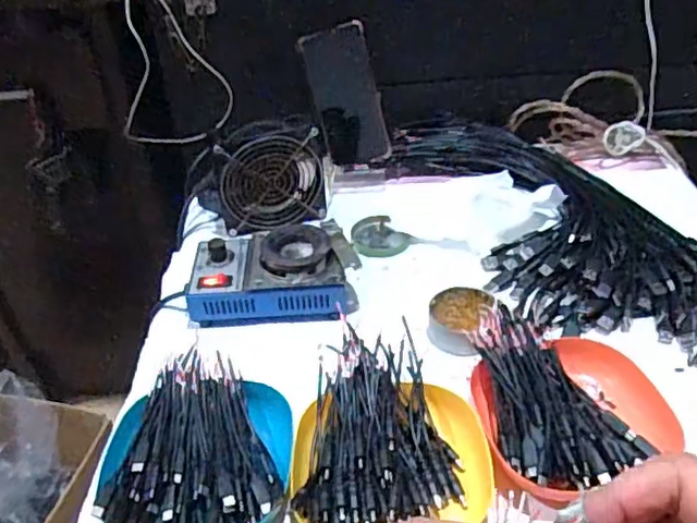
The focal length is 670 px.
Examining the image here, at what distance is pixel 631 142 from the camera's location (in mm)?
819

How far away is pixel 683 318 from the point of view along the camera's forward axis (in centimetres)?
58.7

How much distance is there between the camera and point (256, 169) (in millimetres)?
732

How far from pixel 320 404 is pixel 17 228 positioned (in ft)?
2.256

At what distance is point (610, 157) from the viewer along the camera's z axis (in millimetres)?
831

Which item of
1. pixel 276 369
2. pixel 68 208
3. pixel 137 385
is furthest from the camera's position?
pixel 68 208

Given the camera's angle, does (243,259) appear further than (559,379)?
Yes

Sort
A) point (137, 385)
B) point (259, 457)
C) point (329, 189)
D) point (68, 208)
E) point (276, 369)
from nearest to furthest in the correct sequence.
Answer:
1. point (259, 457)
2. point (276, 369)
3. point (137, 385)
4. point (329, 189)
5. point (68, 208)

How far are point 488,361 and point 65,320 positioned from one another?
766 millimetres

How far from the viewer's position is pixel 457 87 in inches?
33.49

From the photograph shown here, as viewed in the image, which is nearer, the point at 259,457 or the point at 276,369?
the point at 259,457

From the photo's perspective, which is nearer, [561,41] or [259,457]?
[259,457]

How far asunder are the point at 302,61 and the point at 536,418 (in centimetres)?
51.7

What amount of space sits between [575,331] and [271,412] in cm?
27.9

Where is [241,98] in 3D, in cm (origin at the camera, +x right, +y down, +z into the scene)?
(-13.5, -20.6, 84.0)

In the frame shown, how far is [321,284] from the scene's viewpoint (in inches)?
24.43

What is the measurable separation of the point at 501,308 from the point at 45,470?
2.163 feet

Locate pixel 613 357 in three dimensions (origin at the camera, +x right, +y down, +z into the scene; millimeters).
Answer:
(216, 78, 548)

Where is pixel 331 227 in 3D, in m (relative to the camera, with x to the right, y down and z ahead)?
(-0.017, -0.035, 0.673)

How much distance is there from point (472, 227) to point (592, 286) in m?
0.146

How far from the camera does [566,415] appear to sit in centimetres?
48.4

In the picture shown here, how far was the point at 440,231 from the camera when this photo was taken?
2.385 ft

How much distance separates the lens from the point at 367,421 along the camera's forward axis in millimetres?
488
